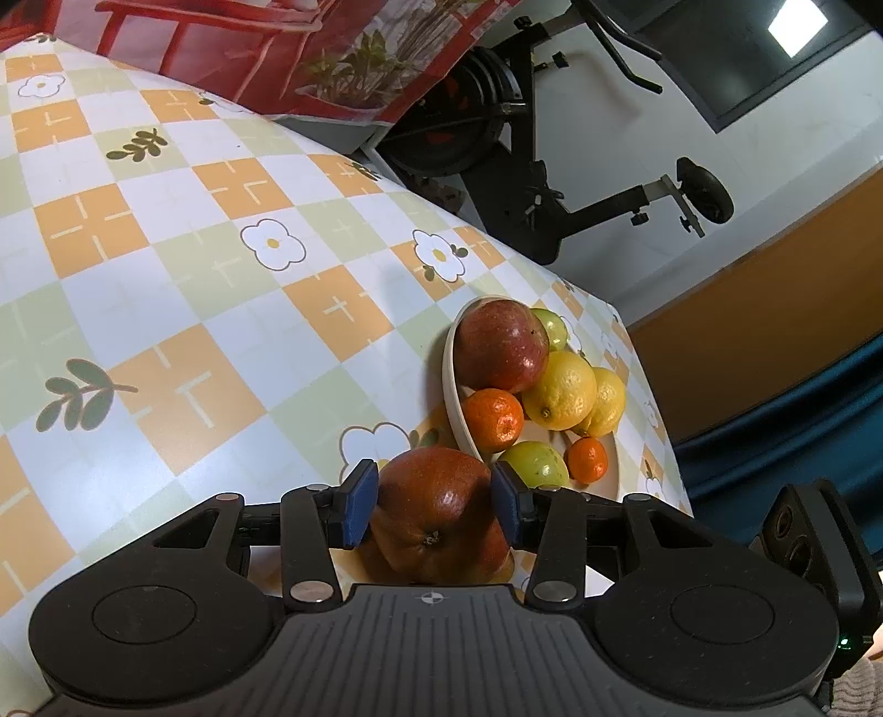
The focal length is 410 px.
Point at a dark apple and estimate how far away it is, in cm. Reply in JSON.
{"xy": [501, 344], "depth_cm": 23.8}
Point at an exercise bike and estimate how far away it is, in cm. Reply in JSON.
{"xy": [452, 130], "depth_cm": 112.2}
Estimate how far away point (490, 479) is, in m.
0.15
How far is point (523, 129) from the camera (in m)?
1.04
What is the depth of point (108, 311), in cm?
14.3
